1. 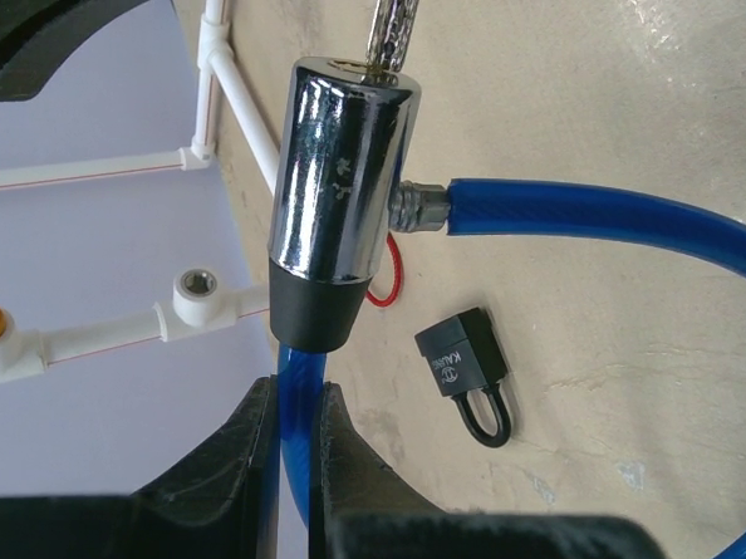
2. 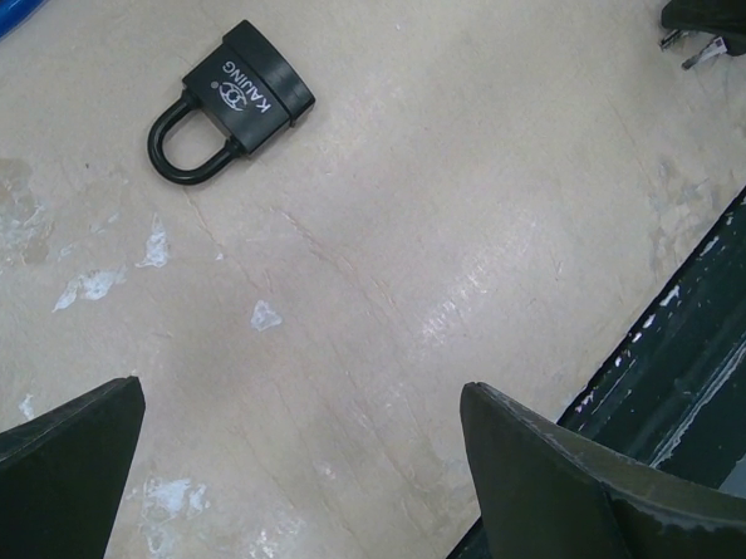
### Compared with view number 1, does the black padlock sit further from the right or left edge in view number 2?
Right.

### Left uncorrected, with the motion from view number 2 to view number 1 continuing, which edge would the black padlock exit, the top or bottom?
Bottom.

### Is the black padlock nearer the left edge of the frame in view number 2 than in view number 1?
Yes.

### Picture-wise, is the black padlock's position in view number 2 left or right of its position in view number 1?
Left.

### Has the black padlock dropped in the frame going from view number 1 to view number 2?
No.

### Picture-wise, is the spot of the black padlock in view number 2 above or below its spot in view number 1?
Above.

